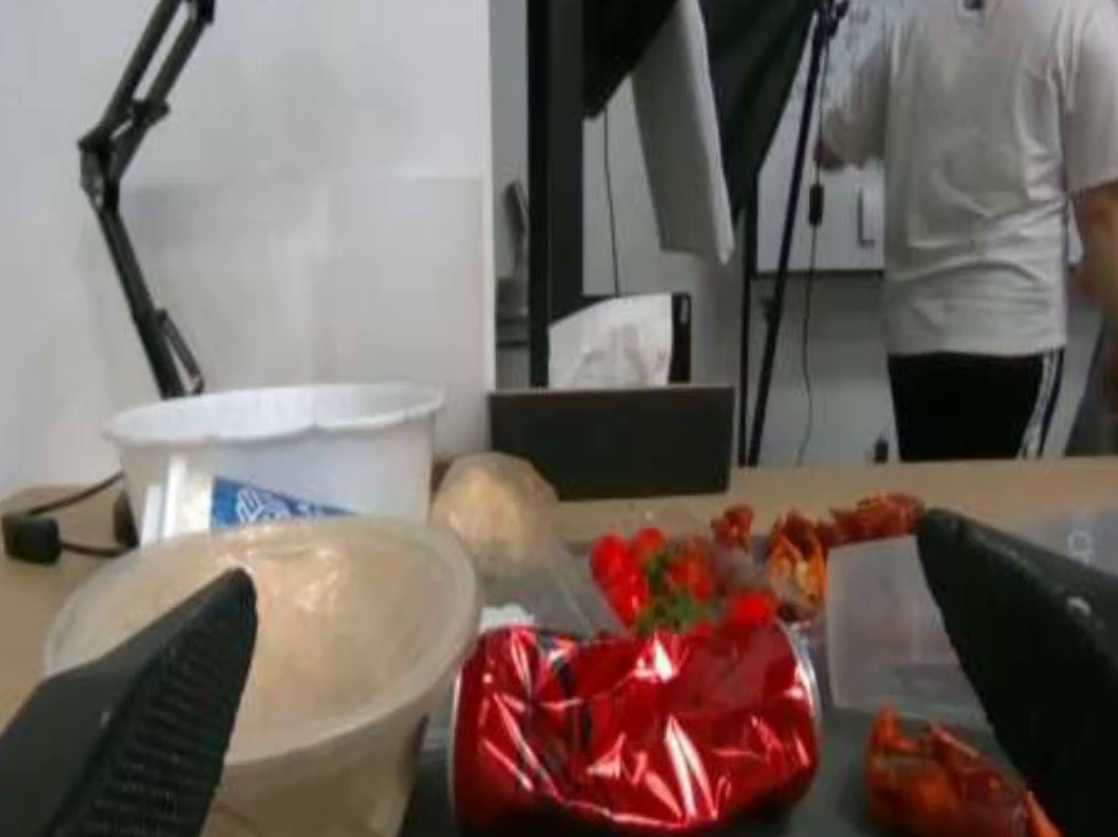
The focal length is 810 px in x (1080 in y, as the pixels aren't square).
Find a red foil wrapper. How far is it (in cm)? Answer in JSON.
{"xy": [631, 727], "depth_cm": 29.6}
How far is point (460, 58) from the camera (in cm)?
79.2
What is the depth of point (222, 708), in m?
0.11
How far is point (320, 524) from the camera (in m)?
0.40
